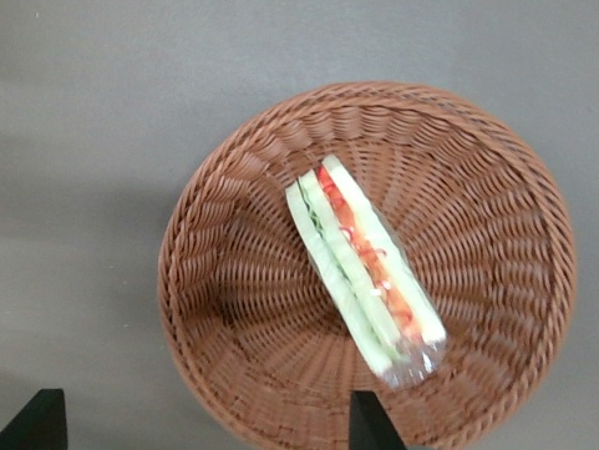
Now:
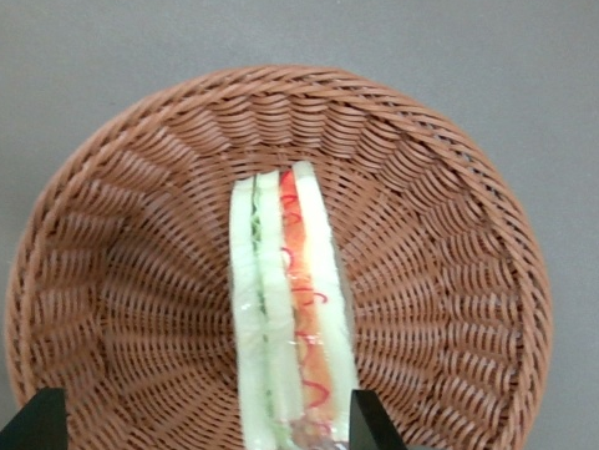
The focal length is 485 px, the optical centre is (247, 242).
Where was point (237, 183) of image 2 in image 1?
[286, 191]
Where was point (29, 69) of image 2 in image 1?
[104, 170]
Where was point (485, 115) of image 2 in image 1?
[452, 54]
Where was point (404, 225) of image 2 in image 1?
[422, 166]
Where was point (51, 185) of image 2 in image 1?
[164, 249]
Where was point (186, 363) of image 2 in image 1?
[302, 330]
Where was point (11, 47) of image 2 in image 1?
[85, 161]
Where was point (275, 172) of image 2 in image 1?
[311, 171]
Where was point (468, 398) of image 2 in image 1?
[522, 274]
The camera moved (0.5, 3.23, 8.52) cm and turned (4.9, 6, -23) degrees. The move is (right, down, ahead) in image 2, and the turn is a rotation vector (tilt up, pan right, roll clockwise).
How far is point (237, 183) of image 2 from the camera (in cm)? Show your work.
In image 1: (286, 191)
Lens distortion: small
Without the rotation = (286, 191) rotated by (-4.9, -6, 23) degrees = (245, 241)
Shift in y = 241 − 183 = 58 px
Pixels from centre = 241 − 242 = -1 px
Depth = (focal length × move down − pixels from centre × move ahead) ÷ shift = (485 × 3.23 − (-1) × 8.52) ÷ 58 = (1566.55 − (-8.52)) ÷ 58 = 1575.07 ÷ 58 = 27.2 cm
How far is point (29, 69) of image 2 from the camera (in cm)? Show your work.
In image 1: (104, 170)
Lens distortion: small
Without the rotation = (104, 170) rotated by (-4.9, -6, 23) degrees = (83, 148)
Shift in y = 148 − 69 = 79 px
Pixels from centre = 148 − 242 = -94 px
Depth = (focal length × move down − pixels from centre × move ahead) ÷ shift = (485 × 3.23 − (-94) × 8.52) ÷ 79 = (1566.55 − (-800.88)) ÷ 79 = 2367.43 ÷ 79 = 30.0 cm
